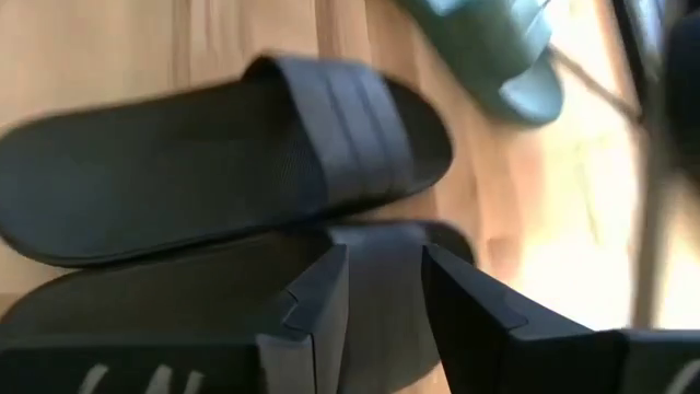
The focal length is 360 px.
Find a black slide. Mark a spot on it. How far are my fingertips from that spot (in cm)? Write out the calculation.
Where the fingertips would meet: at (391, 259), depth ~ 10.9 cm
Black slide: at (310, 141), depth ~ 17.5 cm
Forward = object depth - fingertip depth = 17.5 - 10.9 = 6.6 cm
Right of the fingertips ~ -3.4 cm
Down from the fingertips ~ -4.7 cm
Distance = sqrt(forward**2 + right**2 + down**2) = sqrt(6.6**2 + (-3.4)**2 + (-4.7)**2) = 8.8 cm
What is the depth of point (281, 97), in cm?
20.1
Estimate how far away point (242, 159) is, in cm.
19.0
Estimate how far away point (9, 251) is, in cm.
17.0
